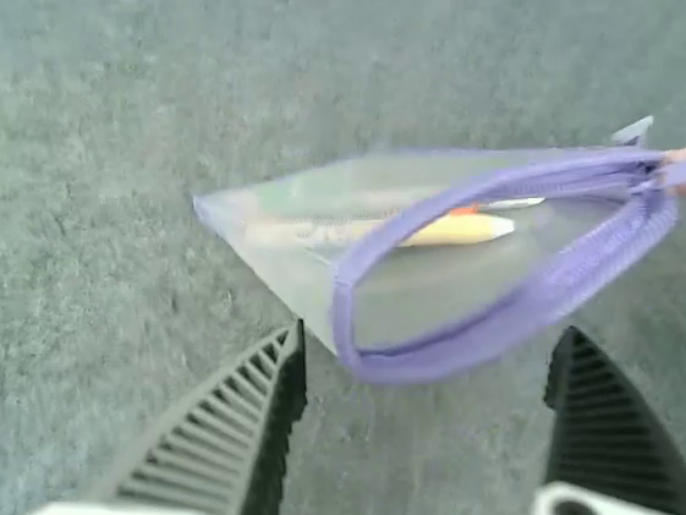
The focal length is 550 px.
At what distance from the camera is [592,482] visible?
3.00 inches

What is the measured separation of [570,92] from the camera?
1.314ft

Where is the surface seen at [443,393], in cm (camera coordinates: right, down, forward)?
(5.8, 7.9, 32.1)

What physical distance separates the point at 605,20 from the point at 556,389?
0.424 meters

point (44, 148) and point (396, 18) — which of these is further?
point (396, 18)

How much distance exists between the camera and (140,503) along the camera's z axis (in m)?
0.077

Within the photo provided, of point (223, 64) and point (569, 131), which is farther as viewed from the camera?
point (569, 131)

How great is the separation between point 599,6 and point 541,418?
1.052 ft

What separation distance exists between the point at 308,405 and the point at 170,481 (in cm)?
23.1

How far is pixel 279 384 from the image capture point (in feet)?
0.347

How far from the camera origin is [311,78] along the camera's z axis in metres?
0.367

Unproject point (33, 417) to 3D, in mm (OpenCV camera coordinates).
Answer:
(-155, 80, 281)

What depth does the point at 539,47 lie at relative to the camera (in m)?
0.408

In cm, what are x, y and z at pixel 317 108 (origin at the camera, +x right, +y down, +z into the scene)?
(-1.7, -9.8, 36.2)

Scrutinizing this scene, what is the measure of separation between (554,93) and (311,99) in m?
0.179

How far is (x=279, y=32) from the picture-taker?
1.226ft

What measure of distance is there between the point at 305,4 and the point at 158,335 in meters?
0.245

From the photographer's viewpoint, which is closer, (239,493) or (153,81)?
(239,493)

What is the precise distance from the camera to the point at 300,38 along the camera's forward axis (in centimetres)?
37.5

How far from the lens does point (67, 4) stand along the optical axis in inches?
13.90

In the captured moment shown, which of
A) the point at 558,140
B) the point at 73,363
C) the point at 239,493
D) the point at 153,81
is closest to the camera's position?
the point at 239,493

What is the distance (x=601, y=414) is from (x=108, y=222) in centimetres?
29.1

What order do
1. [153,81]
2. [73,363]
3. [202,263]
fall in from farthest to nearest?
[153,81], [202,263], [73,363]
